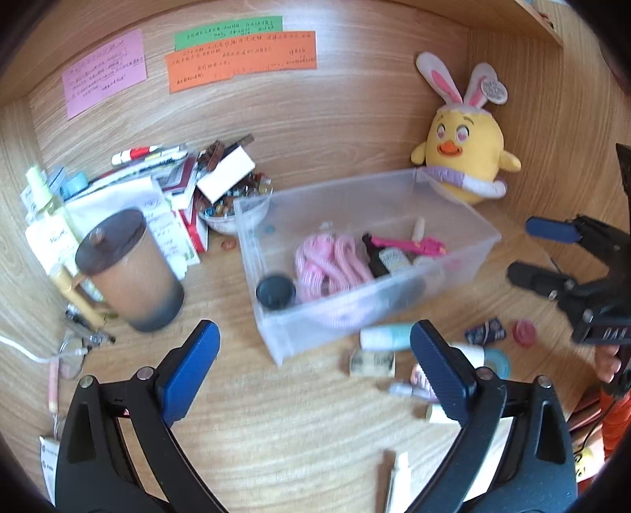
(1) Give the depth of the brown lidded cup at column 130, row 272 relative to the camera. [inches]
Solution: The brown lidded cup at column 130, row 272 is at a depth of 6.6 inches.
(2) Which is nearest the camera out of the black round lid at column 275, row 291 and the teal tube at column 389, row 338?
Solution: Between the black round lid at column 275, row 291 and the teal tube at column 389, row 338, the lens is nearest to the black round lid.
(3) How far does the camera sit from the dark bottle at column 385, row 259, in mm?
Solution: Relative to the camera, the dark bottle at column 385, row 259 sits at a depth of 230 millimetres.
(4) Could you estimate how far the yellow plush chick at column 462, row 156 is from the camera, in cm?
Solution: Measured from the camera, the yellow plush chick at column 462, row 156 is 30.1 centimetres away.
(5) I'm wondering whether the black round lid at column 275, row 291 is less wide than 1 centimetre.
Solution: no
